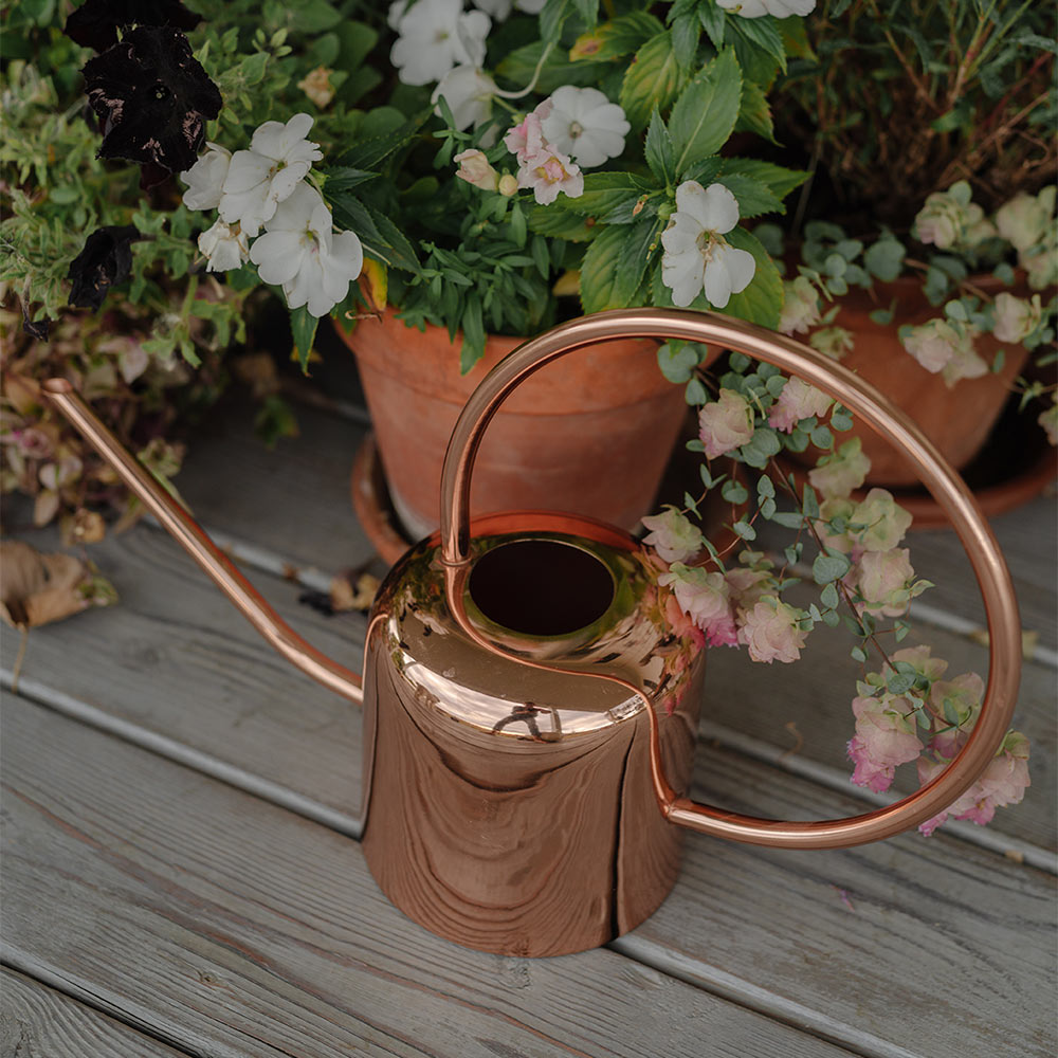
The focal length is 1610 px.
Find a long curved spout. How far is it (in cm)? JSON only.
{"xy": [202, 547], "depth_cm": 64.7}
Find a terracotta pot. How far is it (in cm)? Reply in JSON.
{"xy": [529, 437], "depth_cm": 70.0}
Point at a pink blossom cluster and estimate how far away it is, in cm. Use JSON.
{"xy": [944, 742], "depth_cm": 59.2}
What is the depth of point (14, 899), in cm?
64.9
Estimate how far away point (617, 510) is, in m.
0.76
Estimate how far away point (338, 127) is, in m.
0.65
